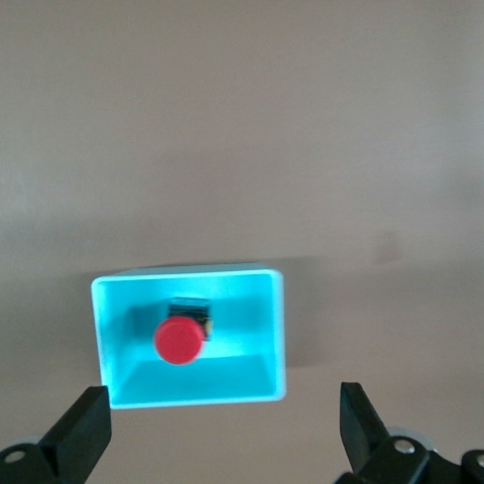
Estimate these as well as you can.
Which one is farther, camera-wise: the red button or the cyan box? the cyan box
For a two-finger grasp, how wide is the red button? 3.9 centimeters
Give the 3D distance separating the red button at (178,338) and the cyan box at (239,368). 8.7 centimeters
